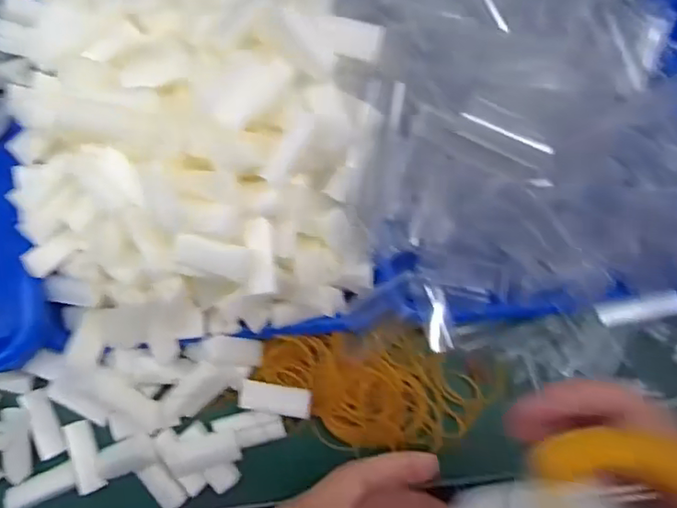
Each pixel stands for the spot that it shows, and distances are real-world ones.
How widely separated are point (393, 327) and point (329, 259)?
0.302 feet

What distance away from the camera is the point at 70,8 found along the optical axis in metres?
0.350

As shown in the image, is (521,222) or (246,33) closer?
(246,33)

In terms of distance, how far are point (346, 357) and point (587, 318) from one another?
165 mm

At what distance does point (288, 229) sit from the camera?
0.358 meters

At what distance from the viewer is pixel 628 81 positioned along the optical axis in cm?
40.8

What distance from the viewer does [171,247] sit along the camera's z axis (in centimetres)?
32.1

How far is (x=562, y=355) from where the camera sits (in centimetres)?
45.4

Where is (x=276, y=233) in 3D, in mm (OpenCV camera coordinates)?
(-39, -12, 354)

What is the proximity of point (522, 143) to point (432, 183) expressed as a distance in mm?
58

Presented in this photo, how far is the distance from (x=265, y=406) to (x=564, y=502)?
0.620 feet

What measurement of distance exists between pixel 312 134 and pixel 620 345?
271 millimetres

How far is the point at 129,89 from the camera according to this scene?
13.05 inches

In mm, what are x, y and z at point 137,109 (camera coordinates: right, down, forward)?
(-120, -86, 329)

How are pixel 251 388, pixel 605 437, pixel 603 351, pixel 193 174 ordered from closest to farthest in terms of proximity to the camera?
pixel 605 437
pixel 193 174
pixel 251 388
pixel 603 351

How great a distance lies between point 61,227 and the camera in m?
0.334

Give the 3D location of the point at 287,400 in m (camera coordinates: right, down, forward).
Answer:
(-0.036, 0.096, 0.386)

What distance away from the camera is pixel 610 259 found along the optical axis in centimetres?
42.9

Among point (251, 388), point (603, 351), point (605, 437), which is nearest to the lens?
point (605, 437)

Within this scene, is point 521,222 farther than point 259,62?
Yes

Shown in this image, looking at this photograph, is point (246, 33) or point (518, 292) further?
point (518, 292)

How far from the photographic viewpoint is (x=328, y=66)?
1.105 ft

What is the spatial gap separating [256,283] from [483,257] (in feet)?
0.519
